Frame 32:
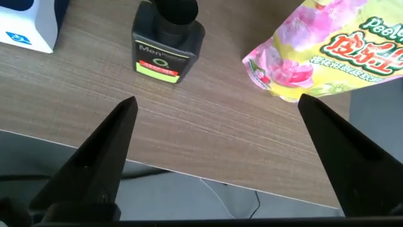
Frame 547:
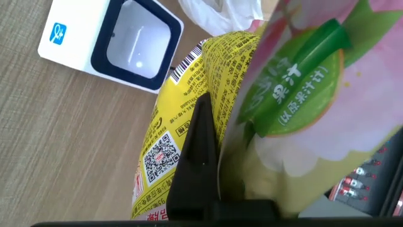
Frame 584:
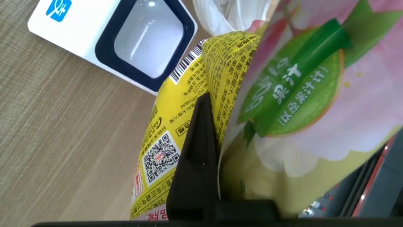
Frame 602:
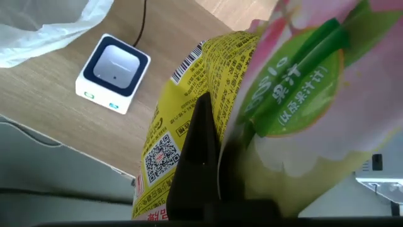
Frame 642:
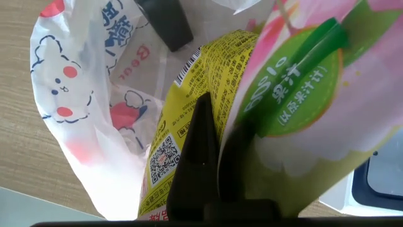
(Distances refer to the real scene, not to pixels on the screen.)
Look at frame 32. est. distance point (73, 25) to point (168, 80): 5.5 in
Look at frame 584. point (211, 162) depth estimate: 3.1 in
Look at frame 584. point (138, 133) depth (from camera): 11.9 in
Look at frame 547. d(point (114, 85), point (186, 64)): 6.8 in
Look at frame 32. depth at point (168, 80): 11.2 in
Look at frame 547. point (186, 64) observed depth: 5.4 in
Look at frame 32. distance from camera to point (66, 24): 10.3 in
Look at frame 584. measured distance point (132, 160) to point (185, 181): 10.7 in
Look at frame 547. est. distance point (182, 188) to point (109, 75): 6.8 in
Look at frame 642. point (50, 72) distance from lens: 6.8 in
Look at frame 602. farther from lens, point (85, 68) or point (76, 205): point (76, 205)
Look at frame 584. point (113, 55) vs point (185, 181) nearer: point (185, 181)
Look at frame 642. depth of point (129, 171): 7.5 in
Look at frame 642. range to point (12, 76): 10.2 in
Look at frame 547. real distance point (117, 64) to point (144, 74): 1.4 in
